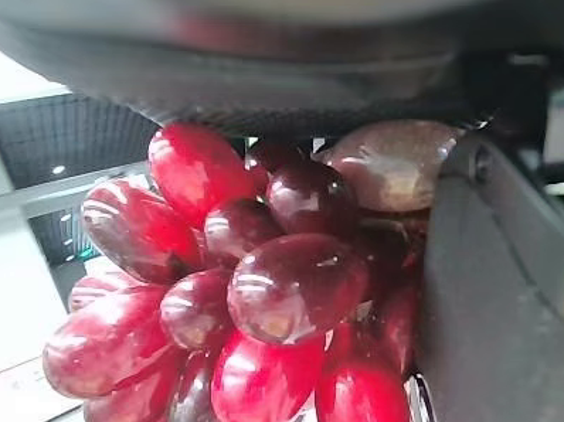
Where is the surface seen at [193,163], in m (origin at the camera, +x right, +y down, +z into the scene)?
(-0.018, -0.009, 0.094)

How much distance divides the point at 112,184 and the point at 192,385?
0.047 m

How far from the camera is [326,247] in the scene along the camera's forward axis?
0.074m

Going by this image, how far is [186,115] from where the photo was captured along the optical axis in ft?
0.278

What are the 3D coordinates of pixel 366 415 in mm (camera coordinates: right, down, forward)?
(15, 37, 74)

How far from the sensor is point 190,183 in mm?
94

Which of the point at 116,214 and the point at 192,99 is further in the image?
the point at 116,214

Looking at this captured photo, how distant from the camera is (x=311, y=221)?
0.082 metres

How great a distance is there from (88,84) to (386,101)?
4.2 cm

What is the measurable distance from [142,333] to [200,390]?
0.056 feet

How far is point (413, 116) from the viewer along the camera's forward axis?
76mm

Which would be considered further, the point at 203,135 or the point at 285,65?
the point at 203,135

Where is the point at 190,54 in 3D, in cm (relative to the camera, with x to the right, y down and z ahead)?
(-1.1, -1.9, 5.8)

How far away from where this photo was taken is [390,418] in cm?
7.4

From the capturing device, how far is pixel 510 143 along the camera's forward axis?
2.27 inches

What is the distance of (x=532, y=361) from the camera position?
5.5 cm

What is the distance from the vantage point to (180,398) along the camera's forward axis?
0.280ft

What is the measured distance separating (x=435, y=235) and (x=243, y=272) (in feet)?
0.104

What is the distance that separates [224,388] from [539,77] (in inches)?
2.64

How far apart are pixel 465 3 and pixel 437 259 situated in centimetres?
3.6

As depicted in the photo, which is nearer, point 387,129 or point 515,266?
point 515,266
